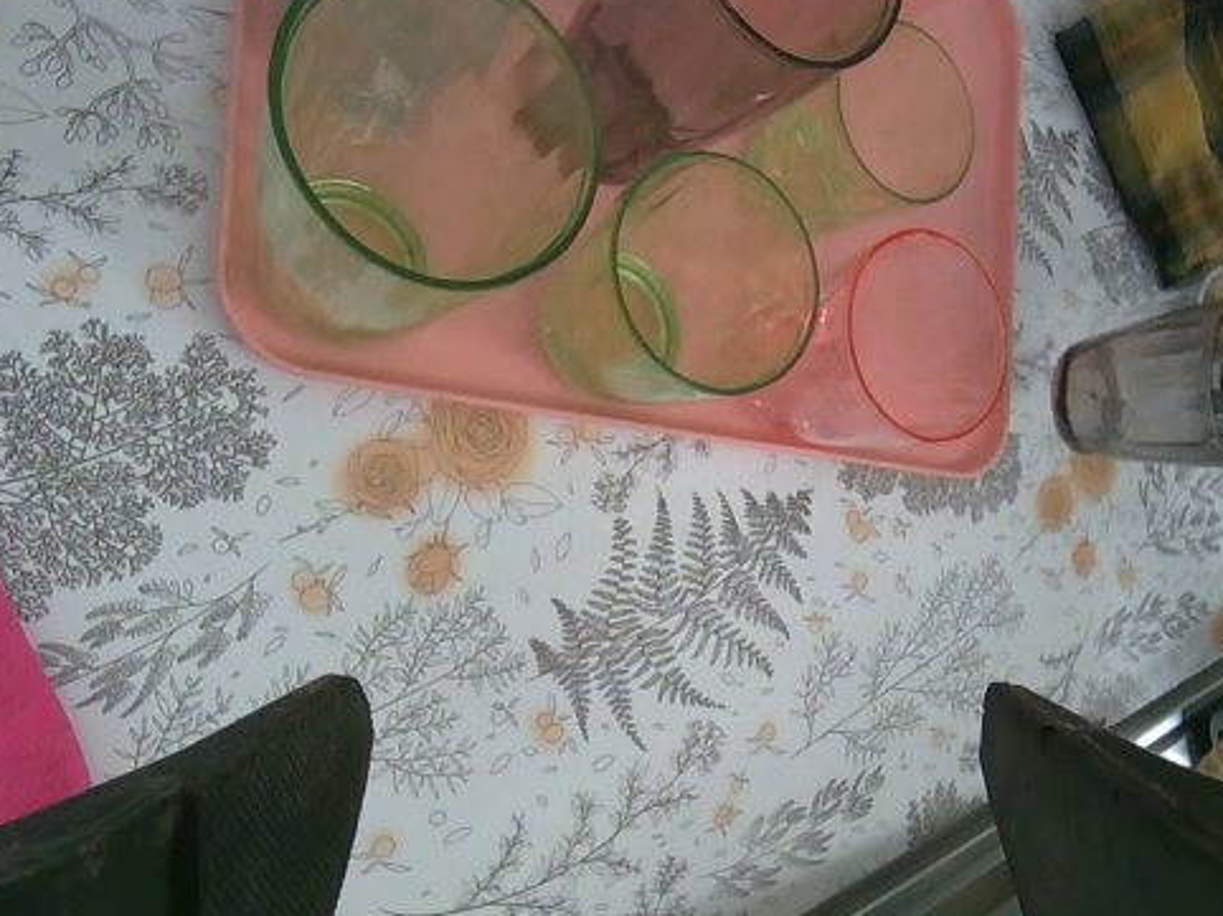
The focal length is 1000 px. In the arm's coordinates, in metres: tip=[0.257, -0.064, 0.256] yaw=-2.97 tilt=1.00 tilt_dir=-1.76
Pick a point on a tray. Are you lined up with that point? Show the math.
Tray: at (478, 351)
Spot straight below the gripper: (359, 647)
Gap right in the picture: about 0.043 m
Gap up in the picture: about 0.115 m
Picture right, in the arm's axes = (cos(yaw), sin(yaw)) = (cos(-2.97), sin(-2.97)) = (-0.985, -0.171)
Picture up, in the arm's axes = (-sin(yaw), cos(yaw)) = (0.171, -0.985)
Move = gap right * picture right + gap up * picture up = 0.043 * (-0.985, -0.171) + 0.115 * (0.171, -0.985) = (-0.023, -0.121) m
New position = tip + move = (0.257, -0.064) + (-0.023, -0.121) = (0.234, -0.185) m
Distance to move = sqrt((-0.023)^2 + (-0.121)^2) = 0.123 m
Lined up (within 0.02 m)? 0.123 >= 0.02, so no
